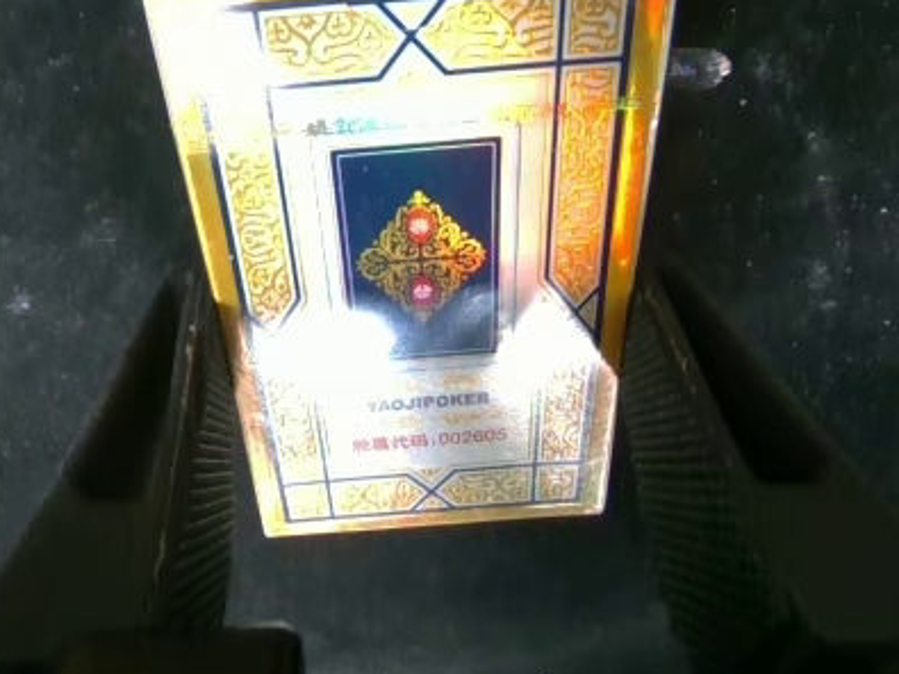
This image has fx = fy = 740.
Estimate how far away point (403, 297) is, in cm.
10.8
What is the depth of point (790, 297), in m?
0.123
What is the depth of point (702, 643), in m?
0.088
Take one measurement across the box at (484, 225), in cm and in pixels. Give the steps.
True size ≈ 6.1 cm
Edge pixels: (202, 244), (640, 215)
Apparent size = √((640 - 202)² + (244 - 215)²) = 439 px
